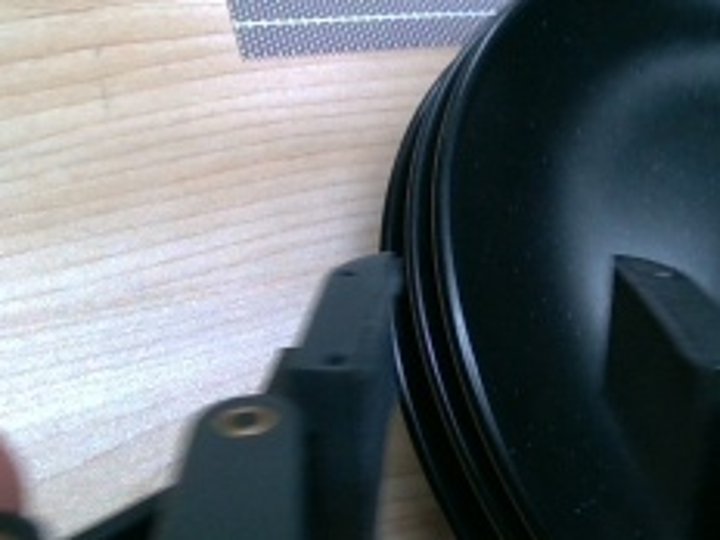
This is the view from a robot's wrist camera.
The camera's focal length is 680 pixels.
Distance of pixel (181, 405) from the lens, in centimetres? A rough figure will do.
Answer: Around 15 cm.
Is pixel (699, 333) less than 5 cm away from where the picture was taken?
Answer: No.
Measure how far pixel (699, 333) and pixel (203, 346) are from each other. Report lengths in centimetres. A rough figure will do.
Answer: Approximately 11 cm.
